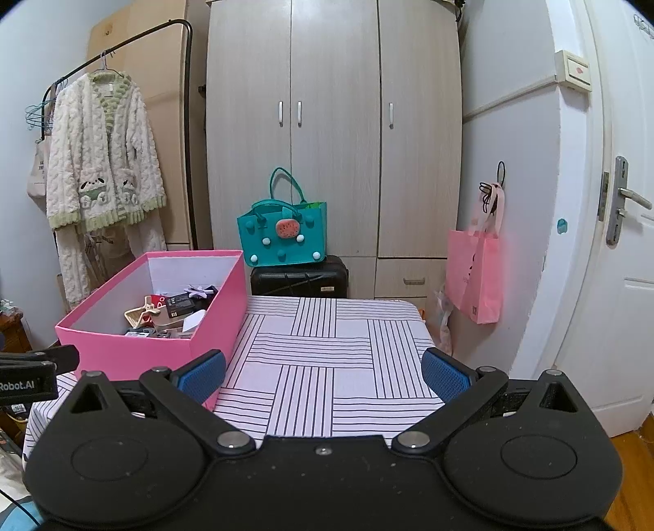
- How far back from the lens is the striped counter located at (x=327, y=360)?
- Maybe 43.5cm.
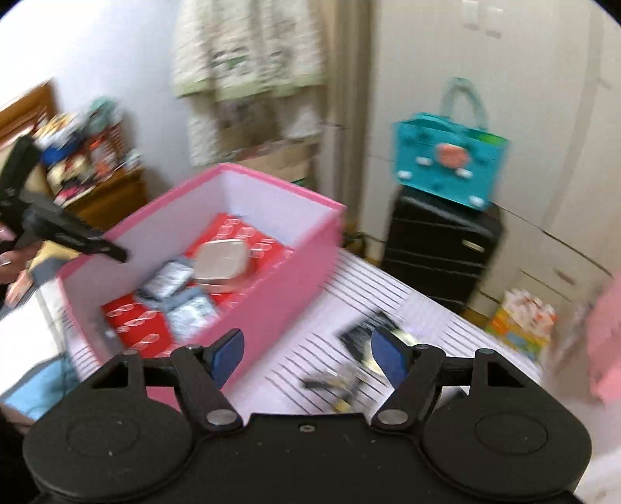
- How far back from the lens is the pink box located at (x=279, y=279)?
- Maybe 27.8cm.
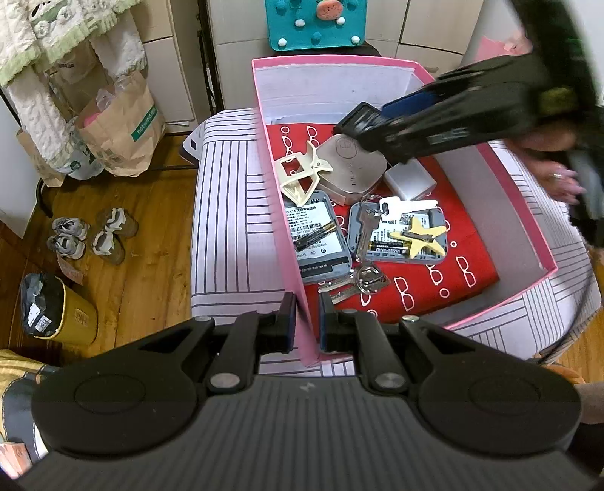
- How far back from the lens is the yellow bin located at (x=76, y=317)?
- Maybe 66.2cm.
